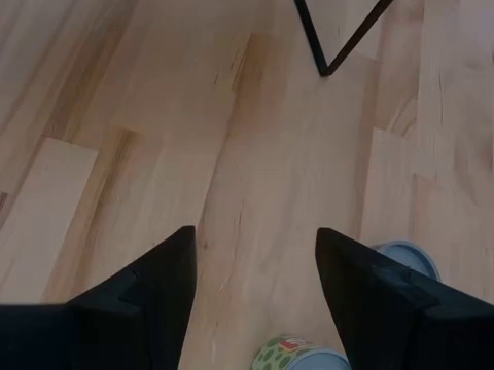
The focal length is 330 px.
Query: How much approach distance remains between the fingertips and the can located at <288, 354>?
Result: Approx. 2.7 inches.
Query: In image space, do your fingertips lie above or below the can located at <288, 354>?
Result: In the picture, the fingertips are above the can located at <288, 354>.
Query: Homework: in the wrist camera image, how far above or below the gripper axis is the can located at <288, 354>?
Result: It's 4.7 inches down.
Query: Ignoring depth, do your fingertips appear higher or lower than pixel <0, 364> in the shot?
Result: In the shot, the fingertips appear higher than pixel <0, 364>.
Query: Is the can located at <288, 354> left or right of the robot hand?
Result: Hmm, right.
